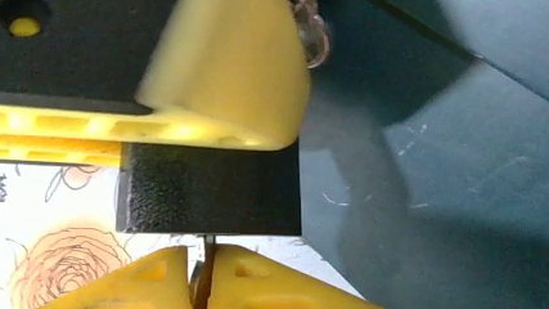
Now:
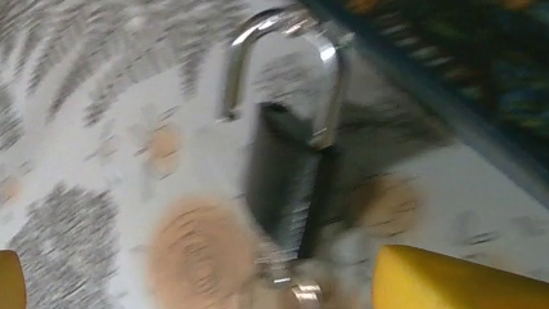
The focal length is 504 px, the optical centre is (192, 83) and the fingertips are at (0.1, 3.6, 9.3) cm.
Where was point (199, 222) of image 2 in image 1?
[89, 239]
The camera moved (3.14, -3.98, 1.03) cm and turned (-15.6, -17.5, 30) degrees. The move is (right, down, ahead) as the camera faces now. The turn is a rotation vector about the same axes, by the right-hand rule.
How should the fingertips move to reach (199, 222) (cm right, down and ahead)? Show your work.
Match in image 1: (89, 239)
Lens distortion: small
With the camera's turn undone = (89, 239) rotated by (15.6, 17.5, -30) degrees = (293, 92)
Disparity in y = 92 - 222 = -130 px
Pixels from centre = 92 - 83 = 9 px
Depth = (focal length * move down - pixels from centre * move ahead) / disparity = (504 * (-3.98) - 9 * 1.03) / (-130) = (-2005.92 - 9.27) / (-130) = -2015.19 / (-130) = 15.5 cm
Right of the camera = (x - centre x) * depth / focal length = (199 - 192) * 15.5 / 504 = 0.2 cm
Down from the camera = (y - centre y) * depth / focal length = (222 - 83) * 15.5 / 504 = 4.3 cm
From the fingertips = (right, down, depth) - fingertips = (0.2, 4.3, 15.5) - (0.1, 3.6, 9.3) = (0.1, 0.7, 6.2) cm
Between the fingers? no
